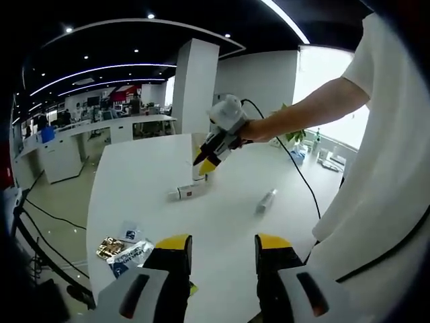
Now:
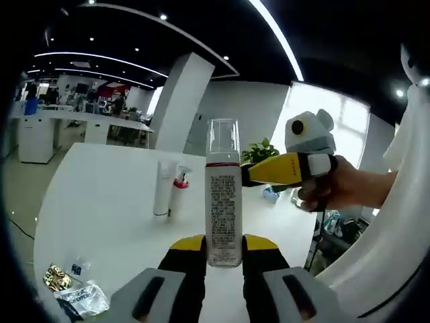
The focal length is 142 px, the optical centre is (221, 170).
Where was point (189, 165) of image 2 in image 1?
hidden
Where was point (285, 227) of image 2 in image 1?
[312, 183]
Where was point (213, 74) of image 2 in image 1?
[220, 53]
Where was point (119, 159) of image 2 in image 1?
[153, 147]
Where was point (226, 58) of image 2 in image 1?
[228, 35]
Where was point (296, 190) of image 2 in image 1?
[322, 150]
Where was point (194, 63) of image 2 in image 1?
[198, 48]
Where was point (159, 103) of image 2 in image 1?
[175, 93]
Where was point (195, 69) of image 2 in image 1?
[201, 53]
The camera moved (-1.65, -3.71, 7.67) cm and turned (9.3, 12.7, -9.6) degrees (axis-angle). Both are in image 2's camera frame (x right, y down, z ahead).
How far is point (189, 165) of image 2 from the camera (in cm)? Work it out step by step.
Match in image 1: hidden, so can't triangulate
Depth: about 97.2 cm
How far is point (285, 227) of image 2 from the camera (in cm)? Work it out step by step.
Match in image 1: (312, 183)
Lens distortion: too large to triangulate
Depth: about 56.5 cm
